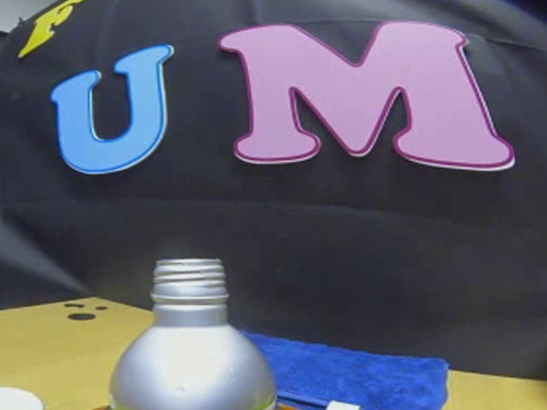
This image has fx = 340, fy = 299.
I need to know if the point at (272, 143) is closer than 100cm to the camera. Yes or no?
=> yes
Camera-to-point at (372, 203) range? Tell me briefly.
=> 43cm.
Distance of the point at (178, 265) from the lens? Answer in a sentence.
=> That's 12cm.
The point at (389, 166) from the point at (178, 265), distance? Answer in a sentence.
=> I'd say 37cm.
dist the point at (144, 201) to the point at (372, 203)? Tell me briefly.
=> Looks like 37cm.
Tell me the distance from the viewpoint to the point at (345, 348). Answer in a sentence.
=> The point at (345, 348) sits about 44cm away.
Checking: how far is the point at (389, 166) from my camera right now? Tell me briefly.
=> 41cm.
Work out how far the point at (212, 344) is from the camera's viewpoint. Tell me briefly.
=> Maybe 10cm.
